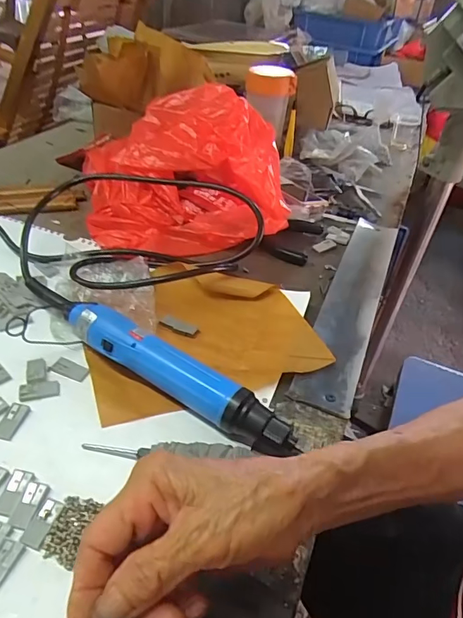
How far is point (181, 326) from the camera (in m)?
0.41
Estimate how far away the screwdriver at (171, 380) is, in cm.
35.2
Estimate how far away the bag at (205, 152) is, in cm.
55.4
